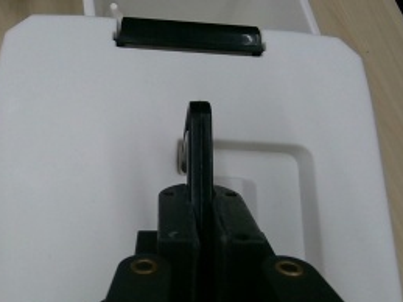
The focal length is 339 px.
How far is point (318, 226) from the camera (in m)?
0.136
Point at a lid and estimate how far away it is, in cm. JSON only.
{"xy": [69, 156], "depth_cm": 13.3}
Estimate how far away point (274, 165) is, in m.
0.151
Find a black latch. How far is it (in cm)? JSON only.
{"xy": [189, 34], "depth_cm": 15.9}
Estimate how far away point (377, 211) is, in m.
0.142
